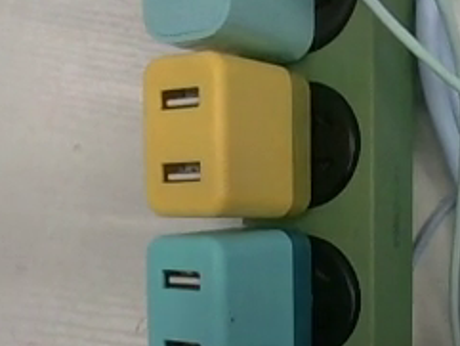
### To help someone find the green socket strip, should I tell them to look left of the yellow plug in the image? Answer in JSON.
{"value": "no"}

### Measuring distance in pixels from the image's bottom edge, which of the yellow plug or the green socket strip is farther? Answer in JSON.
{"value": "the green socket strip"}

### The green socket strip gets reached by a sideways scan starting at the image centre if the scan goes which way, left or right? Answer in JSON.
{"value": "right"}

